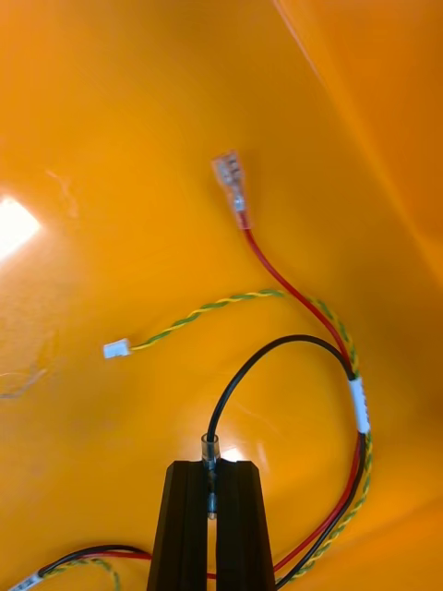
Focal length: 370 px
<question>How far away does the surface at [223, 276] sit from the point where this was shot, in cm?</question>
<answer>12.1</answer>
<question>From where this photo was taken, how far away is the surface at [402, 394], in cm?</question>
<answer>13.3</answer>
<question>how far between the surface at [402, 394] and the surface at [223, 276]
In cm, please.</question>
<answer>8.0</answer>
